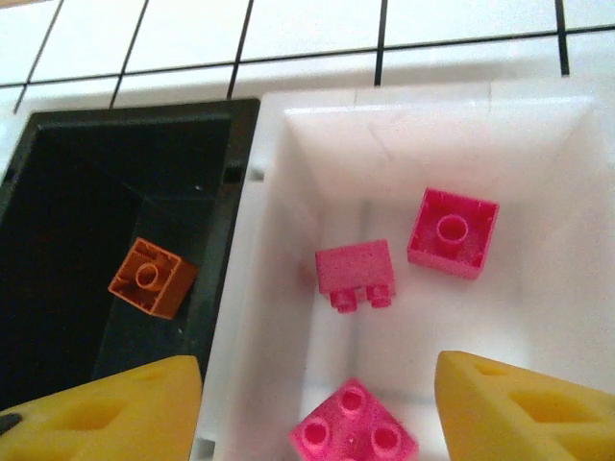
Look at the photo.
The width of the orange lego at (152, 280) is four centimetres.
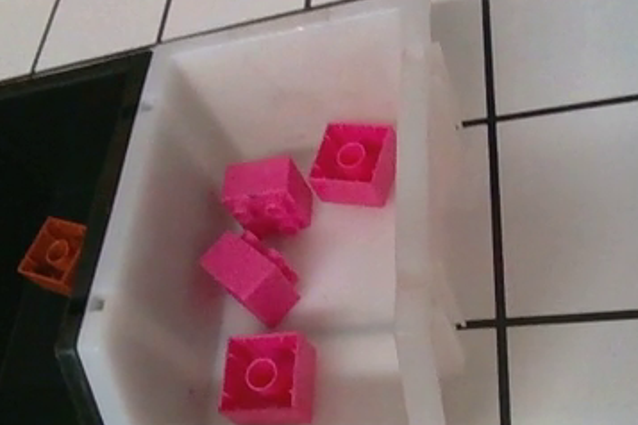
The width of the magenta brick at (268, 199) is four centimetres.
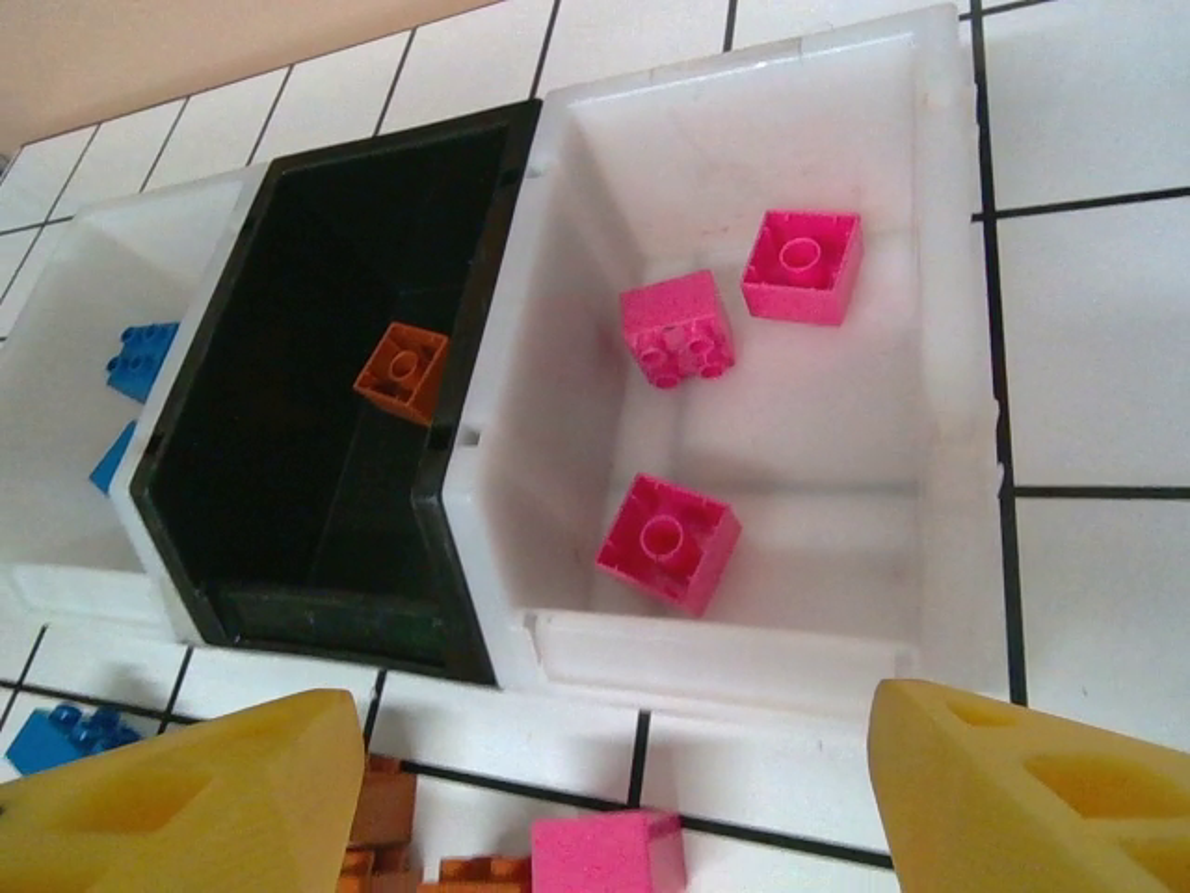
The width of the white bin at (845, 438) is twelve centimetres.
